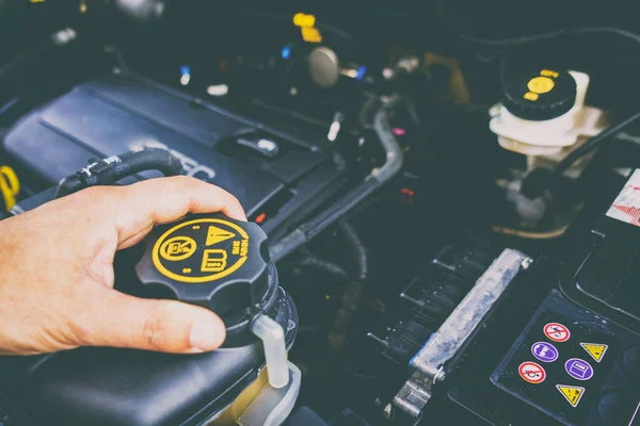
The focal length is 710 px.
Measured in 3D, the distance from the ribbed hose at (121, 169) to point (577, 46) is 14.3 inches.
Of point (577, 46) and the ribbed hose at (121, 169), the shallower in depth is the ribbed hose at (121, 169).
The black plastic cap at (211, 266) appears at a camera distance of 14.5 inches.
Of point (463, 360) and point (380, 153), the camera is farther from point (380, 153).
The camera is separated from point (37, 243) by 14.8 inches.
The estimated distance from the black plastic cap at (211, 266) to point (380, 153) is 11.8 inches.
